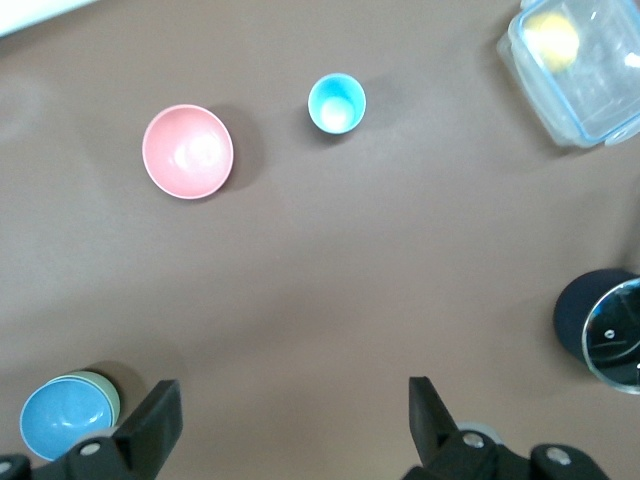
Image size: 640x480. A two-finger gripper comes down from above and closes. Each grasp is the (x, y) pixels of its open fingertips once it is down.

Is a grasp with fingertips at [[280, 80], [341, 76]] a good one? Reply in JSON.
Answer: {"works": false, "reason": "finger_hits_object"}

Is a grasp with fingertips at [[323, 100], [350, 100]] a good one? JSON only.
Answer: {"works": false, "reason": "too_narrow"}

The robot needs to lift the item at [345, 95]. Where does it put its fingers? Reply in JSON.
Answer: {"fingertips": [[307, 113], [367, 105]]}

